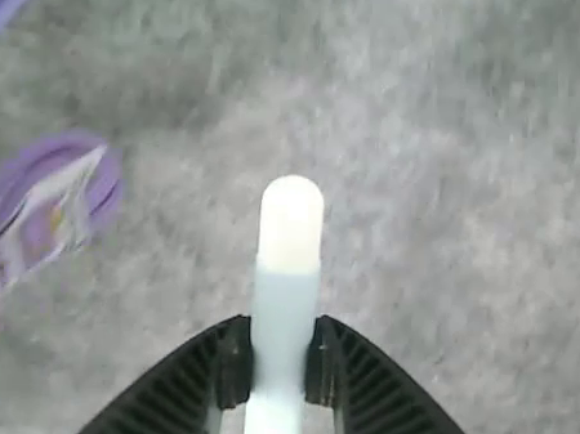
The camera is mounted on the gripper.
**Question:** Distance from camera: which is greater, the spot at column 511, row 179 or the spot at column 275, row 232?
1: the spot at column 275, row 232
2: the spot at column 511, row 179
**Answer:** 2

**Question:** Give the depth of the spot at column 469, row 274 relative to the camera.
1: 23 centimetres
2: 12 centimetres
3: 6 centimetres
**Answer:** 1

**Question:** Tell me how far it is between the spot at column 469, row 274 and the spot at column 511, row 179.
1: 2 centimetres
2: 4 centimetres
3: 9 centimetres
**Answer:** 2

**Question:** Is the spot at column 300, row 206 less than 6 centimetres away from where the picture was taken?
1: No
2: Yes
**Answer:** 1

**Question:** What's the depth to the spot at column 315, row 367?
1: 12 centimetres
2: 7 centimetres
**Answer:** 1

